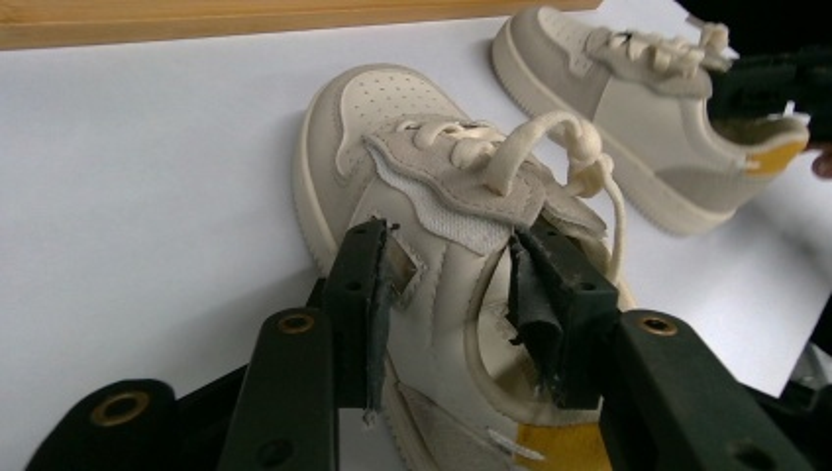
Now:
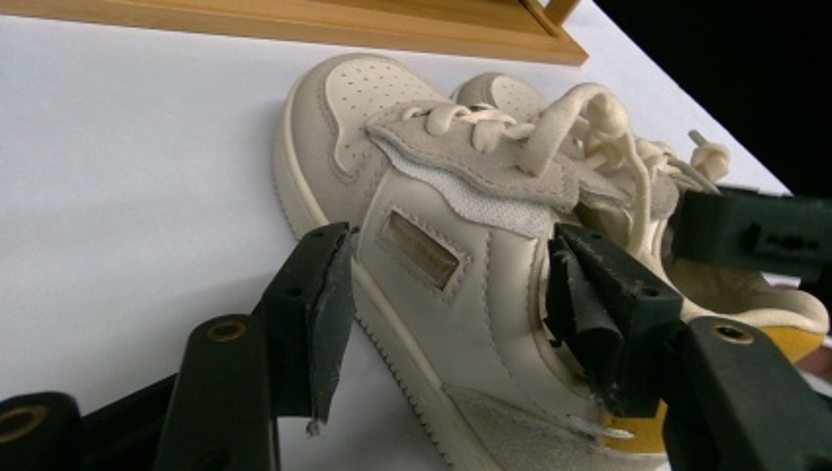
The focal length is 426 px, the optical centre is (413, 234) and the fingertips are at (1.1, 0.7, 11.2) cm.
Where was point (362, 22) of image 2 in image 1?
[396, 0]
